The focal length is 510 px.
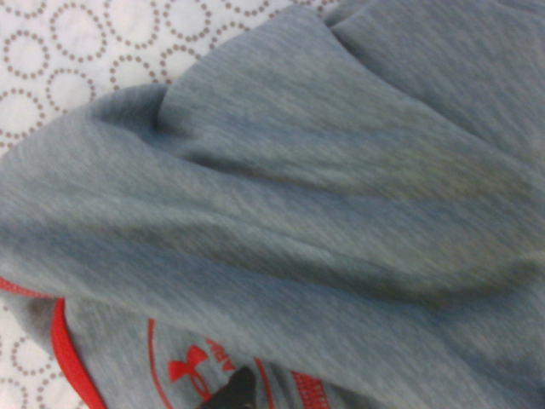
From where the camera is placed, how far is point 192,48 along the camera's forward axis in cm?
13.7

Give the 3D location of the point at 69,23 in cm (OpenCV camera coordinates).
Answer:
(-5.3, -4.6, 13.6)

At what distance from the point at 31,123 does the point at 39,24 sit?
0.085 feet

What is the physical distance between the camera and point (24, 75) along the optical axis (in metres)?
0.136

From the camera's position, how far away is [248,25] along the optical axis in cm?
13.7

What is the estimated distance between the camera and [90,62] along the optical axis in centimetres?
13.7

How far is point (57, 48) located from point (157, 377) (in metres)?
0.088

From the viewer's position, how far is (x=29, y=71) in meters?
0.136

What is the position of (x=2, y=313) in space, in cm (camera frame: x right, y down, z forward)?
(-7.0, 3.0, 13.5)

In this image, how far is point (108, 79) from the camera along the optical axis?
0.450 feet

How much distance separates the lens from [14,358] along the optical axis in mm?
135

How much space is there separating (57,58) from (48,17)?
0.011 m

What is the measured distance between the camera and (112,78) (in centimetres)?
13.8
